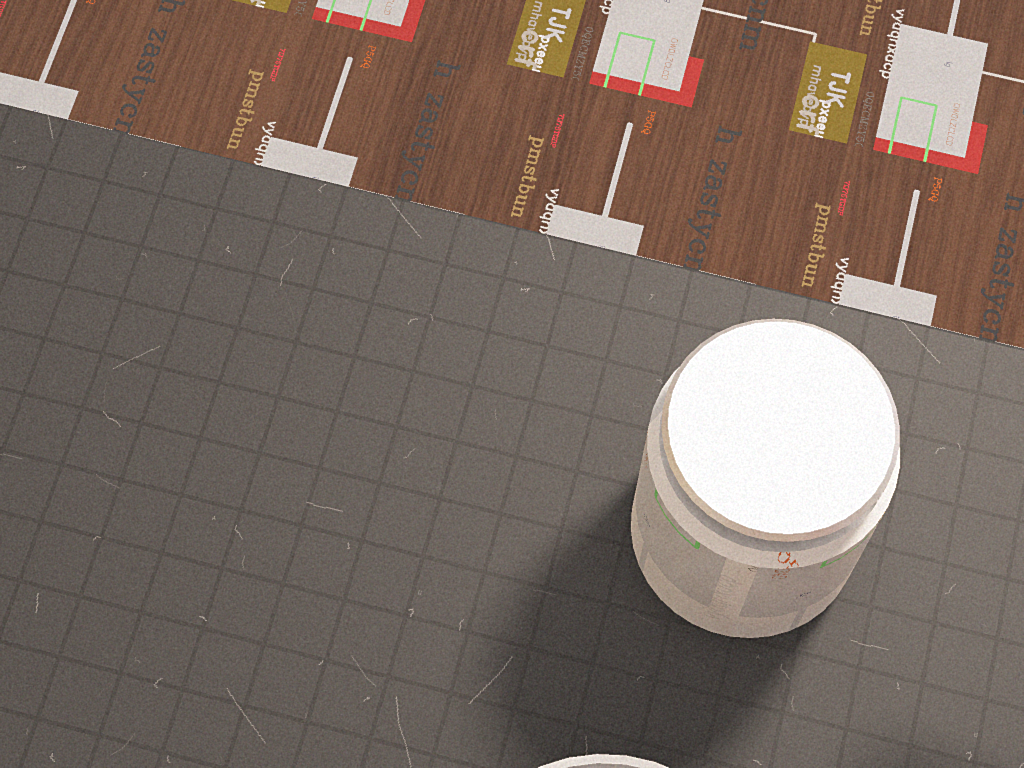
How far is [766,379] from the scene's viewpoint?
0.671 m

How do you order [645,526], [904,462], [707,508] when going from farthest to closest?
1. [904,462]
2. [645,526]
3. [707,508]

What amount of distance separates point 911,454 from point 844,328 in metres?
0.055

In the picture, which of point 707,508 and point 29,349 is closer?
point 707,508

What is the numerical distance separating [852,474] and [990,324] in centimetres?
103.8

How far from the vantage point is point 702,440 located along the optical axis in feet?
2.175

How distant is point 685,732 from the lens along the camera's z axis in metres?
0.739

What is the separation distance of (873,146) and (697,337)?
3.164 ft

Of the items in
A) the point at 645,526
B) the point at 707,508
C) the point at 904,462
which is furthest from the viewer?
the point at 904,462

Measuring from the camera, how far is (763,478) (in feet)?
2.160

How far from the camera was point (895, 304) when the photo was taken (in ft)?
5.460

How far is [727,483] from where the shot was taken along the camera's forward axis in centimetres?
65.8

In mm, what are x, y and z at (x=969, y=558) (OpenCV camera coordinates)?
(167, 64, 764)

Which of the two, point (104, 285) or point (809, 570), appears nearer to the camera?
point (809, 570)

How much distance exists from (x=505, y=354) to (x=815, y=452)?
167mm

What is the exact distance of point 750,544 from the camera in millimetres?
660

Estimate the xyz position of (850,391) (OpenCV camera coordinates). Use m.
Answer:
(0.108, 0.002, 0.670)

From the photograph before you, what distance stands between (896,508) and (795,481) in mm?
126

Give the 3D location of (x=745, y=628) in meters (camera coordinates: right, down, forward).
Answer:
(0.082, 0.086, 0.735)

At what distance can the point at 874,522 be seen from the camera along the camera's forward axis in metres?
0.674

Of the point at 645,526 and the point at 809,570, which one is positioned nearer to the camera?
the point at 809,570

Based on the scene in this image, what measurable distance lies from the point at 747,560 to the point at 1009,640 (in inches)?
5.46

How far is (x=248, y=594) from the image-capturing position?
29.78 inches
